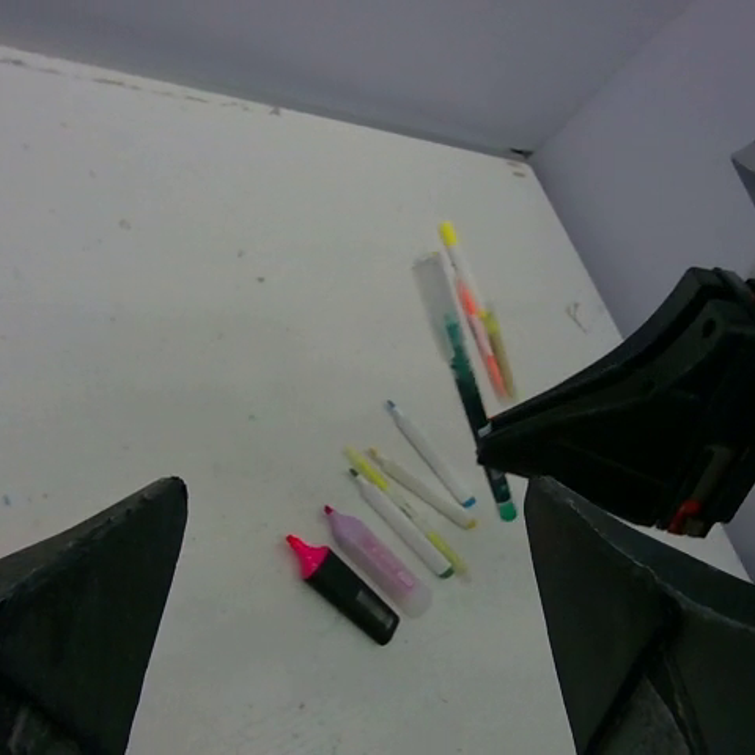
### Determine if the white pen at 409,431 is positioned left of the end effector. True or false?
False

